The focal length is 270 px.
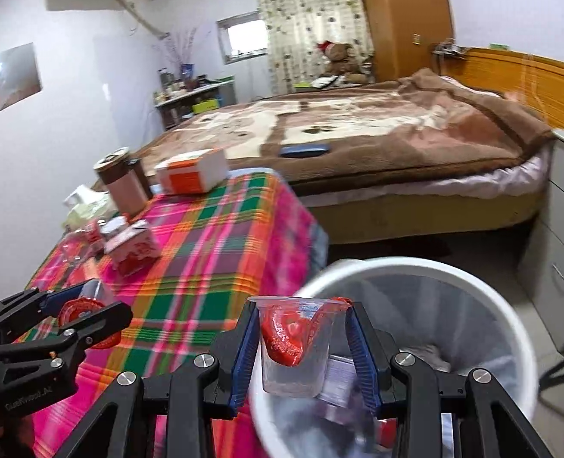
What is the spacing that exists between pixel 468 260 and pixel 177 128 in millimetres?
1672

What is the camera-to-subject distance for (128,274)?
33.1 cm

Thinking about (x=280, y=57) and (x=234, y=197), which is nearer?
(x=234, y=197)

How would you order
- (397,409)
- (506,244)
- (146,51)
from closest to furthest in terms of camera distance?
1. (397,409)
2. (506,244)
3. (146,51)

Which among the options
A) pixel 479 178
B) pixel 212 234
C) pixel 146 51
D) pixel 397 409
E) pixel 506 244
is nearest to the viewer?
pixel 397 409

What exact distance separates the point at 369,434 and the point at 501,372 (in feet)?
0.47

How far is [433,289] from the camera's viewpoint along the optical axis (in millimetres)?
241

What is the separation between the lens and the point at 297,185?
2.045 ft

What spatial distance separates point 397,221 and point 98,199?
0.74 m

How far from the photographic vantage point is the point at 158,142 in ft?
4.01

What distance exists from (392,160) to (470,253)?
0.59 meters

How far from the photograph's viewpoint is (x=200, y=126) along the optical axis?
55.36 inches

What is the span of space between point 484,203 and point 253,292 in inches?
26.59

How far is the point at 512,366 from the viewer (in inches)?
5.46

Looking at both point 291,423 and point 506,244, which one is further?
point 506,244

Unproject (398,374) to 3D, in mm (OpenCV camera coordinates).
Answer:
(35, 44, 66)

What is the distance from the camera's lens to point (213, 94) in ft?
7.54

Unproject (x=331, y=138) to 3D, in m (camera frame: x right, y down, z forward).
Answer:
(0.158, -0.299, 0.829)

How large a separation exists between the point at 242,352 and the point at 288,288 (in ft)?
0.94

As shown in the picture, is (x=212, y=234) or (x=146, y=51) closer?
(x=212, y=234)

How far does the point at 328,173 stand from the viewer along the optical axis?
0.61 meters

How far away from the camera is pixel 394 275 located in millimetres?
255

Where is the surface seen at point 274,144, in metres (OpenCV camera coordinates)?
(-0.027, -0.283, 0.857)
